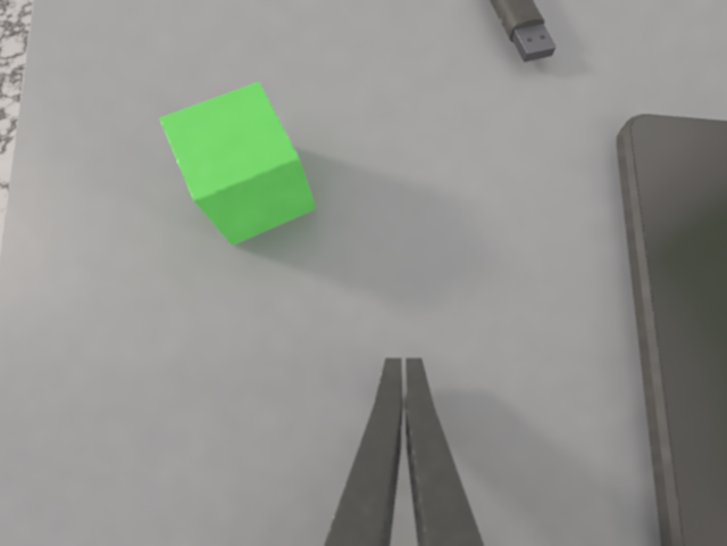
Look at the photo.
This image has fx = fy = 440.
The horizontal and vertical correction to target the block at 239,163 is 4.3cm to the left and 5.6cm up.
In the end effector frame, the vertical misalignment between the approach axis and the USB stick at 525,27 is 9.7cm up.
Of the point at 298,270 and the point at 164,231, the manipulator's fingertips sit nearer to the point at 298,270.
The off-center distance of the USB stick at 525,27 from the gripper centerline is 4.6cm to the right.
The gripper is lined up with the point at 632,222 once it moves 7.3cm to the right and 3.5cm up.
